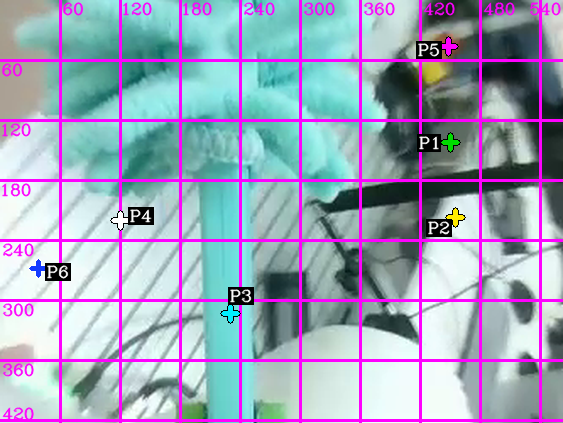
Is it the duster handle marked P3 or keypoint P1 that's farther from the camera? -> keypoint P1
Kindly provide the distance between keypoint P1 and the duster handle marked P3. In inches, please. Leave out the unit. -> 39.5
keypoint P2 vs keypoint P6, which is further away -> keypoint P2
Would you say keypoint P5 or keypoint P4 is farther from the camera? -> keypoint P5
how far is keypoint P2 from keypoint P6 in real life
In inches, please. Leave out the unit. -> 26.0
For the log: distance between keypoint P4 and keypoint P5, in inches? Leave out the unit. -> 26.5
